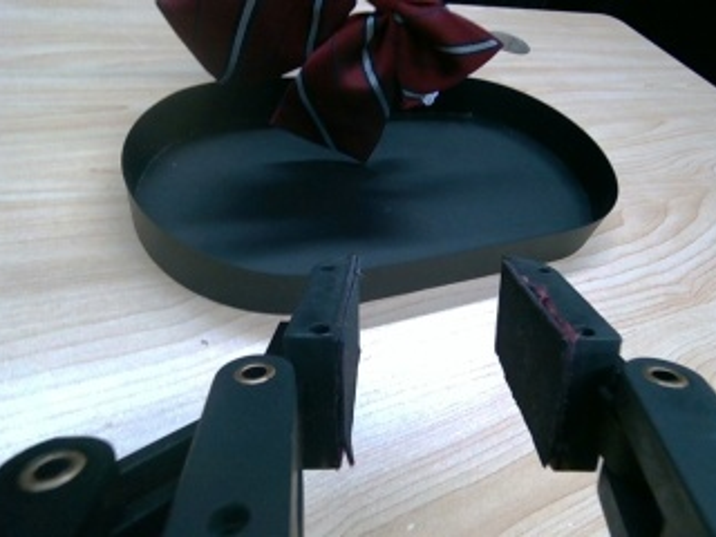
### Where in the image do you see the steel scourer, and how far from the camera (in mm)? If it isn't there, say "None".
None

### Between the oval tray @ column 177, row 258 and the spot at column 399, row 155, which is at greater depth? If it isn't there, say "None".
I'd go with the spot at column 399, row 155.

